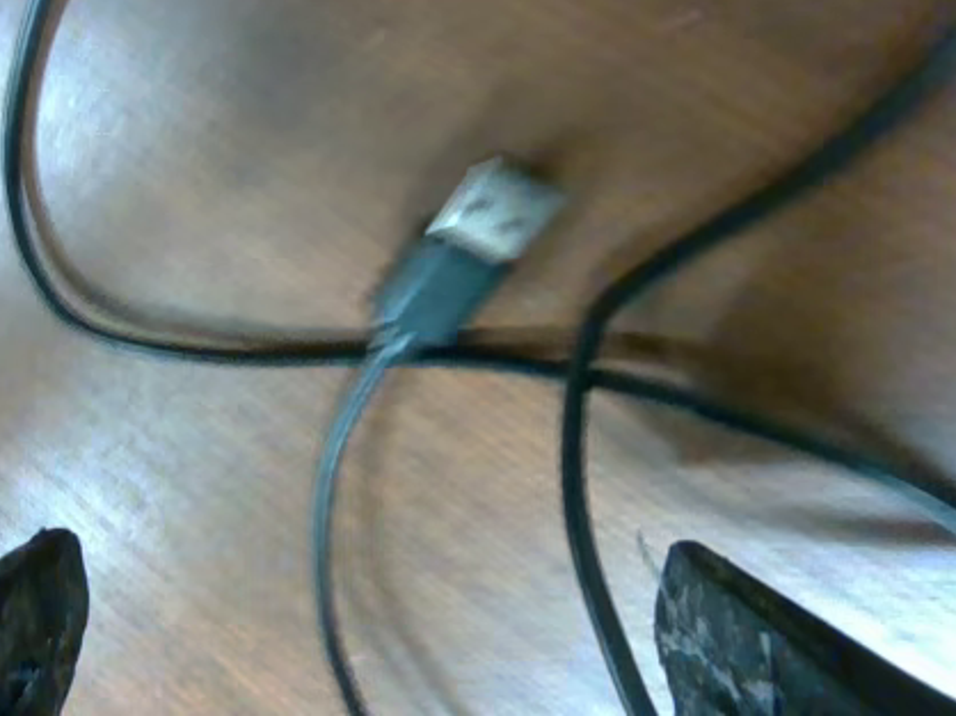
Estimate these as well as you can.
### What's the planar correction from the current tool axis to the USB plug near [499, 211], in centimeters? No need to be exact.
Shift it 2 centimetres to the right and 4 centimetres up.

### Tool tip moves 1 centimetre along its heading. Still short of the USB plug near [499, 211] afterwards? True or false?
True.

